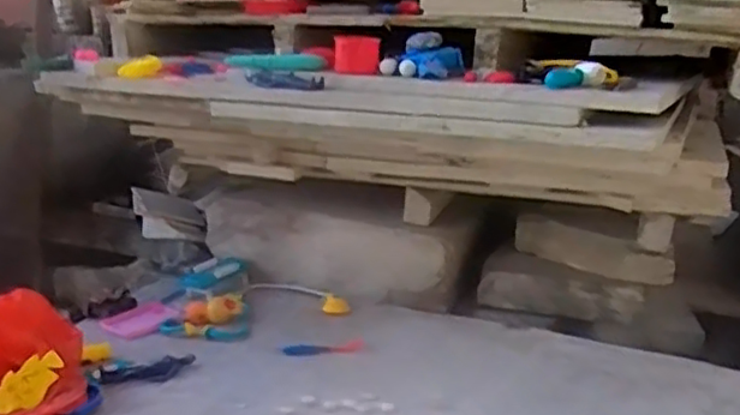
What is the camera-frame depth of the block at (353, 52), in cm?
106.2
